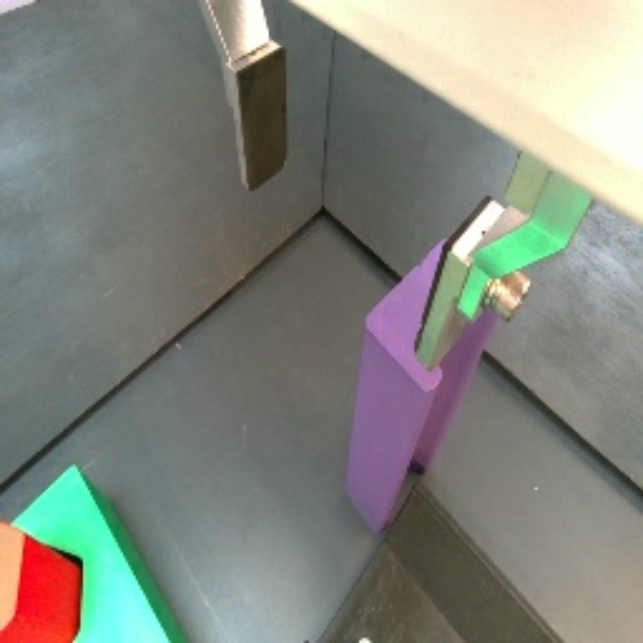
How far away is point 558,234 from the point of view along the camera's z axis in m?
0.091

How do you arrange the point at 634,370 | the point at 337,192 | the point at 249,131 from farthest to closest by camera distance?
the point at 337,192
the point at 634,370
the point at 249,131

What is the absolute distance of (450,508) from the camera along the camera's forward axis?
0.906 ft

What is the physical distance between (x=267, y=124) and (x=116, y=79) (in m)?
0.211

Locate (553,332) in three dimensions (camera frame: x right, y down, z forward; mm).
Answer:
(184, 5, 299)

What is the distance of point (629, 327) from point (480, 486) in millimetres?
134

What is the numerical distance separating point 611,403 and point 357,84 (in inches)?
11.81

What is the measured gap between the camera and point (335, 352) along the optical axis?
13.22 inches

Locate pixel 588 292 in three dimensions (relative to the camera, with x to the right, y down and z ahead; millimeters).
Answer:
(204, -18, 288)

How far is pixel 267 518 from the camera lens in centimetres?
27.3

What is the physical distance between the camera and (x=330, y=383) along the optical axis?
32.2 centimetres

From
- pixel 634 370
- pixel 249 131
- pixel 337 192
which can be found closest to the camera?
pixel 249 131

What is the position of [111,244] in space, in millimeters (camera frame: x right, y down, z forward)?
(-158, -47, 306)

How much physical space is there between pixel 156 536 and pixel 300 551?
0.323 feet

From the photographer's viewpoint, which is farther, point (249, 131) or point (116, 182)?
point (116, 182)

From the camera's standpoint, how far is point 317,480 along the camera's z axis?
0.936 ft

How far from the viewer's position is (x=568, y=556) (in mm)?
261

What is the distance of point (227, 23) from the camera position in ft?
0.445

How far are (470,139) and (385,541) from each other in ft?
0.834

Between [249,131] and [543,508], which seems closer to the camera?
[249,131]

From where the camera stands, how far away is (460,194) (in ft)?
1.106

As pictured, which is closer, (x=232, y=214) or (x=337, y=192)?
(x=232, y=214)

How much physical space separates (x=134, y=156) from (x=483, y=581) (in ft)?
1.093
